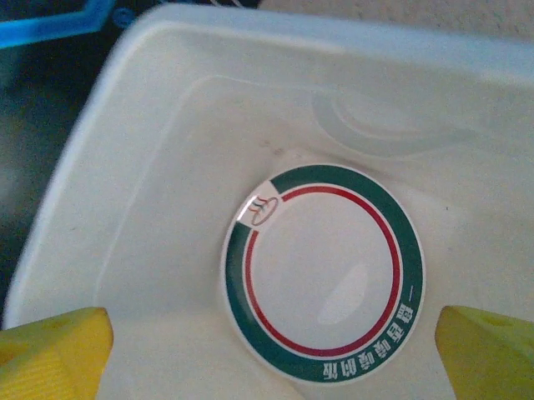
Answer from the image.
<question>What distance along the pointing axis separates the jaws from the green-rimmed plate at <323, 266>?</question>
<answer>15.6cm ahead.</answer>
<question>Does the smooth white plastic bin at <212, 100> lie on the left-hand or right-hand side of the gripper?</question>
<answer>Left, I think.</answer>
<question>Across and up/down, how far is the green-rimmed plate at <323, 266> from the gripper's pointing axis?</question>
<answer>Move 4.4cm right and 9.8cm down.</answer>
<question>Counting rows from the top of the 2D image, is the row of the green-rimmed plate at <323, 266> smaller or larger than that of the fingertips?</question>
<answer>The row number is smaller for the green-rimmed plate at <323, 266>.</answer>
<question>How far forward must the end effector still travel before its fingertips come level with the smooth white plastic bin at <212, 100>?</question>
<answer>About 17.2cm.</answer>
